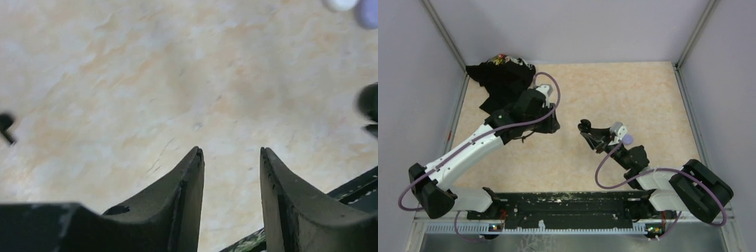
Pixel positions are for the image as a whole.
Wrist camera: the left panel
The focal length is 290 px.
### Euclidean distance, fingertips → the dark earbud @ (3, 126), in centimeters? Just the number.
26.5

